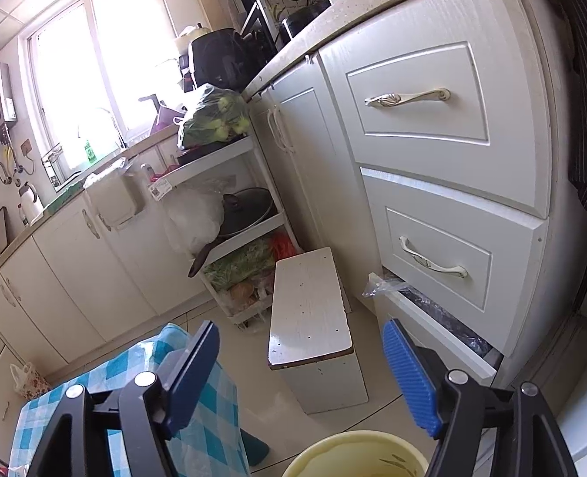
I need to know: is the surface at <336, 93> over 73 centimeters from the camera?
no
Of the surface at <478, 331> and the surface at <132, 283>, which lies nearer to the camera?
the surface at <478, 331>
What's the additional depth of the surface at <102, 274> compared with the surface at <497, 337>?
68.6 centimeters
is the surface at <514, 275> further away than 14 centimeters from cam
yes
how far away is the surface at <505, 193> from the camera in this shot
19.4 centimeters
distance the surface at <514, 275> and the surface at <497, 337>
11.3 centimeters
